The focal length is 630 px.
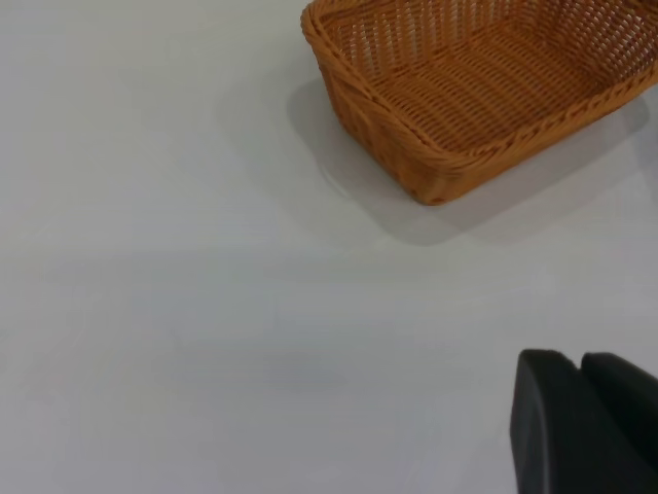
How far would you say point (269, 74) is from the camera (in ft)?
1.907

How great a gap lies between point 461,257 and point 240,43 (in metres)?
0.302

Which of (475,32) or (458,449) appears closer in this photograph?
(458,449)

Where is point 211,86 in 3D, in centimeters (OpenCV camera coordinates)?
(-11.2, -15.1, 56.9)

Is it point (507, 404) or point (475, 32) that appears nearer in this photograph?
point (507, 404)

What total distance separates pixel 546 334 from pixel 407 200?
148 mm

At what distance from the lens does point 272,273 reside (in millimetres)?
464

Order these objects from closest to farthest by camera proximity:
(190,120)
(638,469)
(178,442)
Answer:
(638,469) → (178,442) → (190,120)

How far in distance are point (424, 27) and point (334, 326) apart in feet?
0.983

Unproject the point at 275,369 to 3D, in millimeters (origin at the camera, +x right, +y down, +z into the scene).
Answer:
(-41, 77, 422)

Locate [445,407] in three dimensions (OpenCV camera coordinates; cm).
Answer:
(7.2, 10.0, 41.4)

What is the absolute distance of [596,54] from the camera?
0.585 m

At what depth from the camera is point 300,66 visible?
1.931ft

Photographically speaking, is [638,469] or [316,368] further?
[316,368]

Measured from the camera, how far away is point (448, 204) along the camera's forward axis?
507 mm

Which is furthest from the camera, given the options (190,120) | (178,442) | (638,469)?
(190,120)

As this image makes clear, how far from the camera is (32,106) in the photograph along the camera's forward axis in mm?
543

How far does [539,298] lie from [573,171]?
0.134 metres

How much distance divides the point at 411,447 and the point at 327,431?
54 mm

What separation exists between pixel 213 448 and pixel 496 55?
434 mm

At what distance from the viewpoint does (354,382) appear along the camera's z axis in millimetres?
421

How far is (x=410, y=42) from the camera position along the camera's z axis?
0.574 m

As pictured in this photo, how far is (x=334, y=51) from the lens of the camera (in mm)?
467
